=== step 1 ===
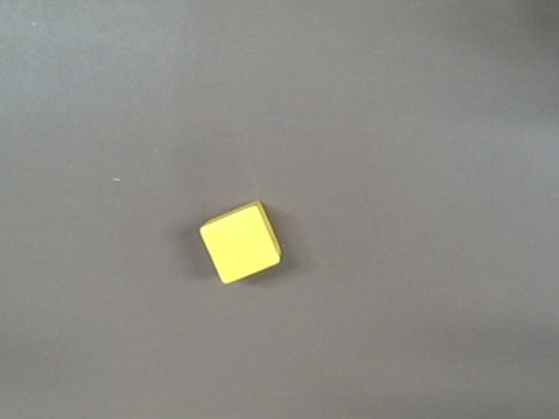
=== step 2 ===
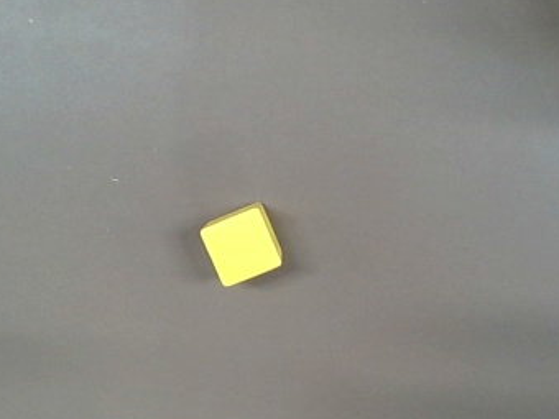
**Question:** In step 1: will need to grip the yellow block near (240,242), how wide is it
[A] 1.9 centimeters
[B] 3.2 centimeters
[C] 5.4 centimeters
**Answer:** C

